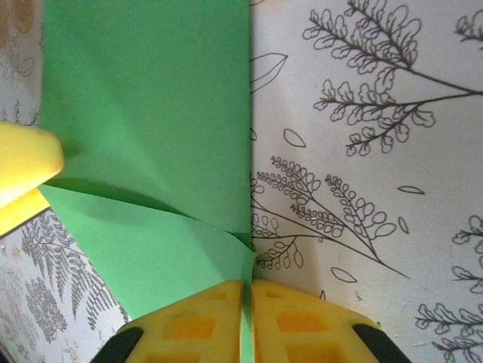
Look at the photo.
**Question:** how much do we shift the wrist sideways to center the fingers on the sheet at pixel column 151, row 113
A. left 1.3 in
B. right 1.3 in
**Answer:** A. left 1.3 in

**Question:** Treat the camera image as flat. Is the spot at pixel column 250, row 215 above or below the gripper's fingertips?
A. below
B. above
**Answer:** B. above

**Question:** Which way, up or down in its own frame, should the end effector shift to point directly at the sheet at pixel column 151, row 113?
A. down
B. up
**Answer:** B. up

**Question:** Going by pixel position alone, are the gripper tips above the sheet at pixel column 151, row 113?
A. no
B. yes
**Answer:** A. no

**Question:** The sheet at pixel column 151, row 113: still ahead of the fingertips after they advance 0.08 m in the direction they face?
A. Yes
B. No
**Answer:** B. No

